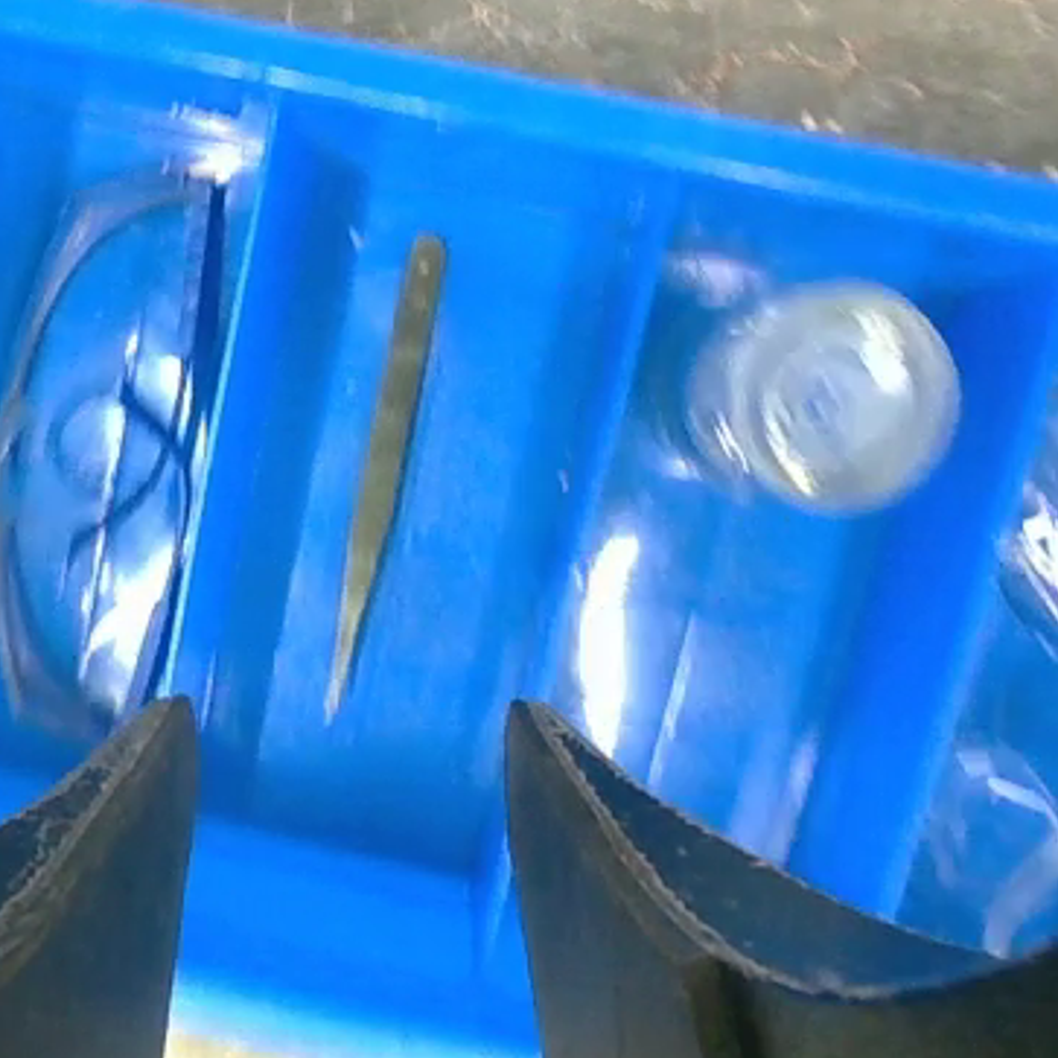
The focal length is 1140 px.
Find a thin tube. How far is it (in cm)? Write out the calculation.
Pixel: (389, 479)
Opposite edges: (334, 707), (433, 236)
Apparent size = √((433 - 334)² + (707 - 236)²) = 481 px
Actual size ≈ 12.6 cm
Distance from the camera = focal length × actual size / apparent size = 1140 × 12.6 / 481 = 29.9 cm
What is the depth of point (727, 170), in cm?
20.4
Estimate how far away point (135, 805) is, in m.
0.108
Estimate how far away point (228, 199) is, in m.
0.290
